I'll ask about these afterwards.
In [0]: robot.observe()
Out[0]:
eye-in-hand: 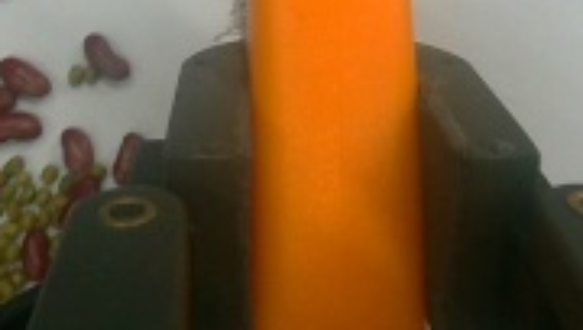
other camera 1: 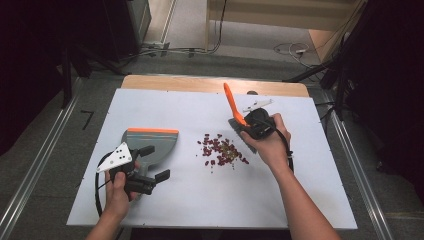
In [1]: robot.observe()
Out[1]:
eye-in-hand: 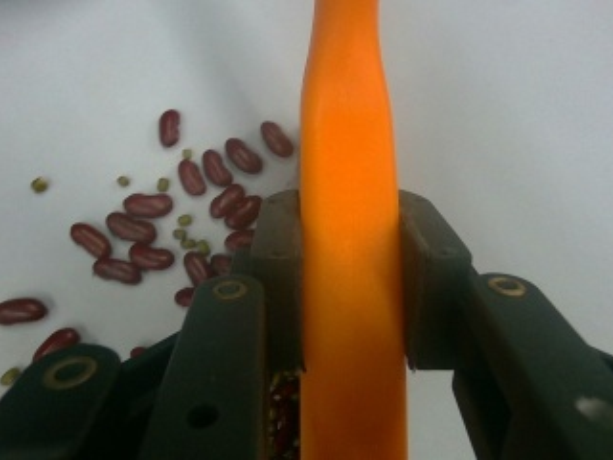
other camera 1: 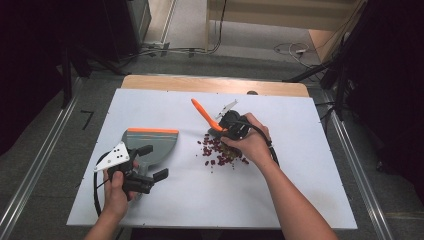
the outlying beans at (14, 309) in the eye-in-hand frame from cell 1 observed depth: 0.14 m.
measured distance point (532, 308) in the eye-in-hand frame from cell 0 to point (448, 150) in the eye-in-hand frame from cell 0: 0.02 m.
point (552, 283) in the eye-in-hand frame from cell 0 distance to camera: 0.07 m.
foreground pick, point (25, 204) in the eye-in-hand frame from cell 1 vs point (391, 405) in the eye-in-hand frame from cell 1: Point (391, 405) in the eye-in-hand frame from cell 1.
